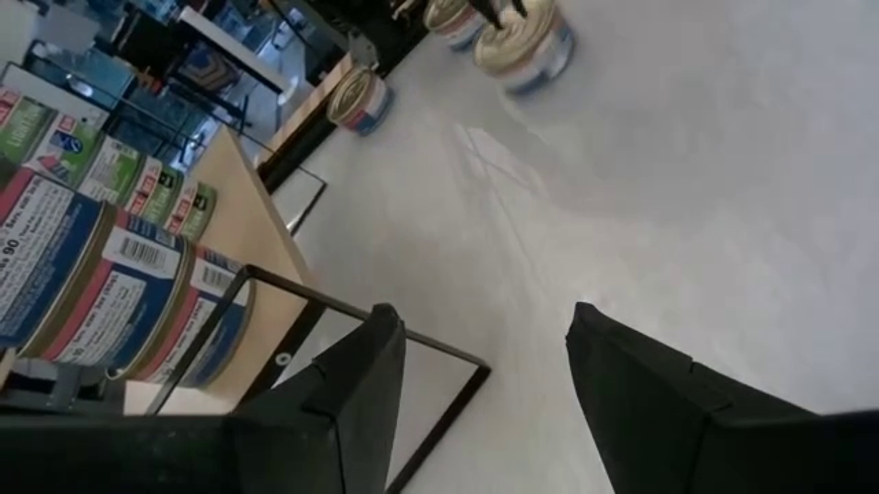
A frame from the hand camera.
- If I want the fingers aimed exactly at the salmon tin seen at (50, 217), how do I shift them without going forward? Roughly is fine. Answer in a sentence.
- You point straight at the salmon tin seen at (50, 217) after moving 18 centimeters left and 0 centimeters up.
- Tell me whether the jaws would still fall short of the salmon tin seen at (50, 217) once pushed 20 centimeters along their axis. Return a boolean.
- false
